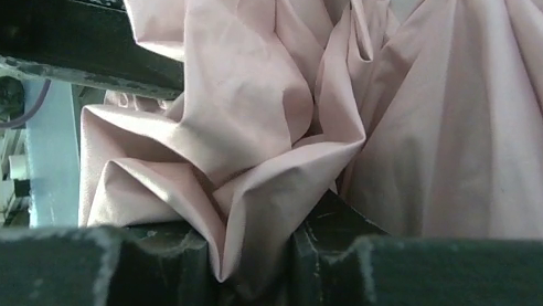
Input: State the distance between the gripper fingertips and the pink wad. Answer in centimetres. Roughly is fine. Answer in a sentence.
Output: From the end effector fingertips to the pink wad it is 7 centimeters.
